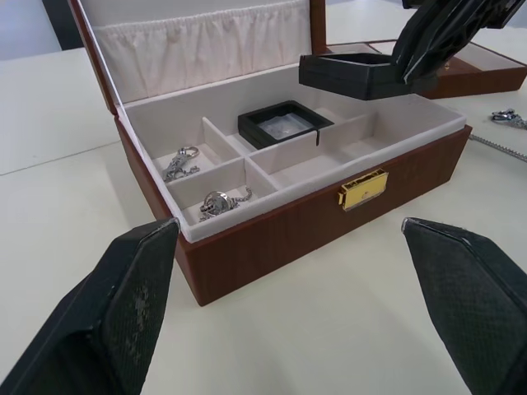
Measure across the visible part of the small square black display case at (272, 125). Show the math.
Real span ≈ 7.5 cm
Opposite edges: (241, 135), (314, 112)
Apparent span = √((314 − 241)² + (135 − 112)²) = 77 px
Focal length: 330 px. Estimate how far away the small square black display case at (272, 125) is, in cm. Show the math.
Distance from the camera = focal length × real span / apparent span = 330 × 7.5 / 77 = 32.1 cm
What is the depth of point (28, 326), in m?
0.18
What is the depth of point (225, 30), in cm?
30.5
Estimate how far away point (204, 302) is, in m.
0.18
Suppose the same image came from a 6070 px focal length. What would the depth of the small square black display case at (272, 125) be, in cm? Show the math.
Distance from the camera = focal length × real span / apparent span = 6070 × 7.5 / 77 = 591.2 cm
